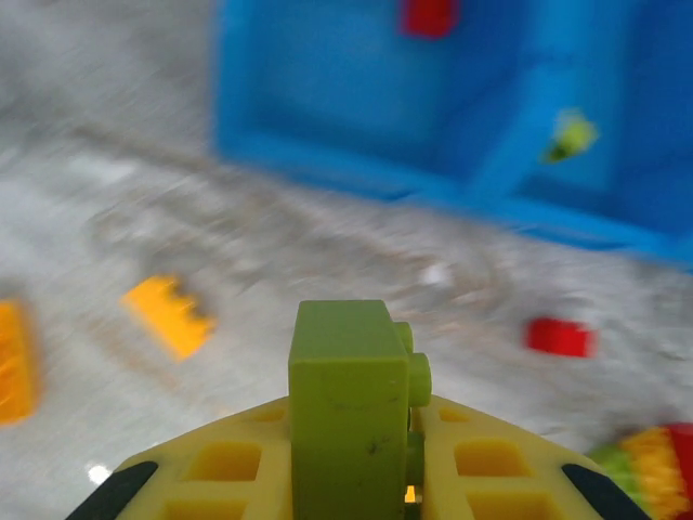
- sensor-to-pixel [206, 388] distance: 26 cm
- pixel [2, 351] compared to pixel [344, 459], nearer: pixel [344, 459]
- pixel [501, 339] camera depth: 31 cm
